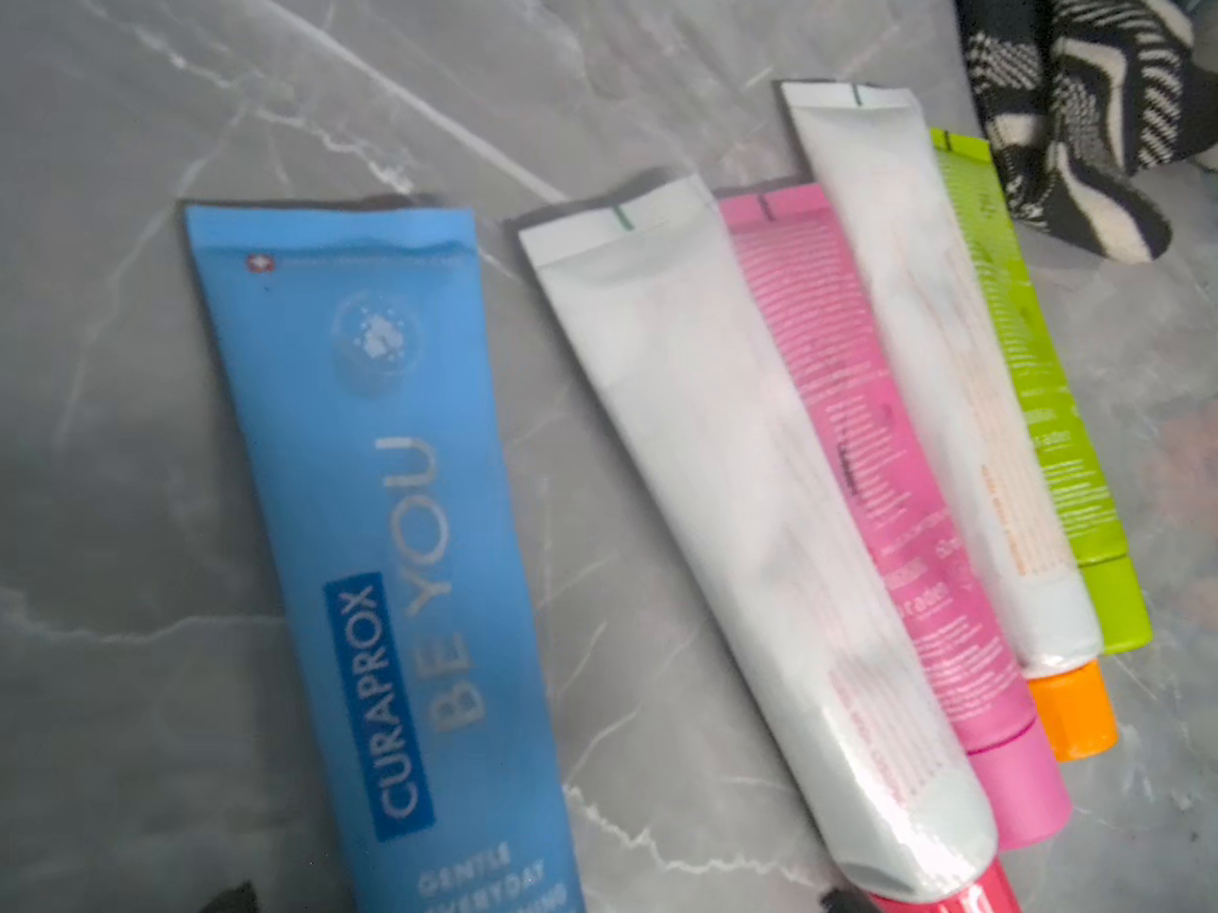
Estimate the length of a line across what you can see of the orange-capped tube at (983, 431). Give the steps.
True size ≈ 17.1 cm
Endpoints: (843, 83), (1110, 747)
Apparent size = sqrt((1110 - 843)^2 + (747 - 83)^2) = 716 px
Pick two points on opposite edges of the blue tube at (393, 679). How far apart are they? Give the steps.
True size ≈ 3.4 cm
Endpoints: (307, 694), (539, 654)
Apparent size = sqrt((539 - 307)^2 + (694 - 654)^2) = 235 px
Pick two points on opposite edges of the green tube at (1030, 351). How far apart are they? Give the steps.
True size ≈ 14.8 cm
Endpoints: (955, 134), (1135, 649)
Apparent size = sqrt((1135 - 955)^2 + (649 - 134)^2) = 546 px
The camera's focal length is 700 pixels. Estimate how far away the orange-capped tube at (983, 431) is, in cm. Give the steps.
Distance from the camera = focal length * true size / apparent size = 700 * 17.1 / 716 = 16.7 cm
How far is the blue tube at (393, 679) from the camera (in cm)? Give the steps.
Distance from the camera = focal length * true size / apparent size = 700 * 3.4 / 235 = 10.1 cm
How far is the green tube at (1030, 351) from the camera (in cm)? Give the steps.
Distance from the camera = focal length * true size / apparent size = 700 * 14.8 / 546 = 19.0 cm
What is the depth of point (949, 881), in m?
0.132
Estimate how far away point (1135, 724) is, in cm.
23.7
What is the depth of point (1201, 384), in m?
0.311
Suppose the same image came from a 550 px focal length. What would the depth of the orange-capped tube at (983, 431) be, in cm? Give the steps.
Distance from the camera = focal length * true size / apparent size = 550 * 17.1 / 716 = 13.1 cm
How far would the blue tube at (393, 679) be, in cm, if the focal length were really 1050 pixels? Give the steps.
Distance from the camera = focal length * true size / apparent size = 1050 * 3.4 / 235 = 15.2 cm
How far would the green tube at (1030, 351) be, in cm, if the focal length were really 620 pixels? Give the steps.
Distance from the camera = focal length * true size / apparent size = 620 * 14.8 / 546 = 16.8 cm
